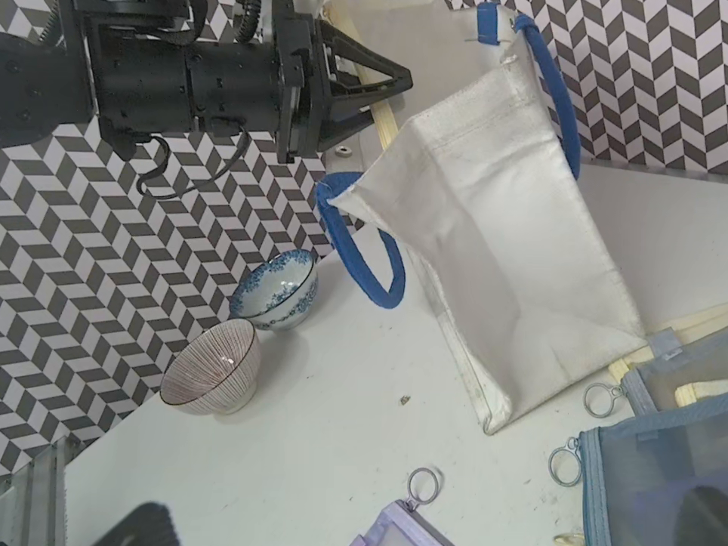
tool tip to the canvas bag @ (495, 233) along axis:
10.0 in
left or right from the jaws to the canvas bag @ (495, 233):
Right
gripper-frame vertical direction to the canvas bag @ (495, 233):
Down
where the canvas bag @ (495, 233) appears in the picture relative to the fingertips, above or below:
Above
